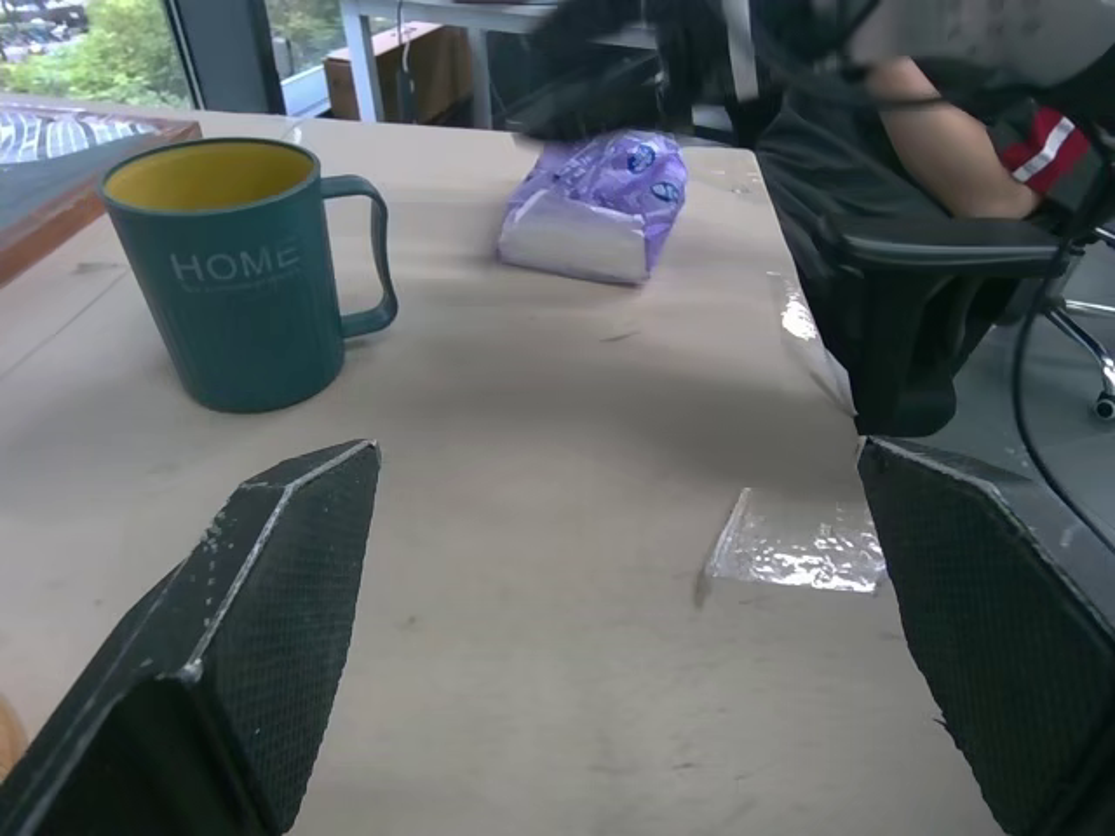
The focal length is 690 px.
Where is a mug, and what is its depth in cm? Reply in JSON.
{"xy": [218, 218], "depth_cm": 23.6}
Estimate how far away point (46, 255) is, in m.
0.40
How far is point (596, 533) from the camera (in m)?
0.24
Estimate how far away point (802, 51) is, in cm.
25.7
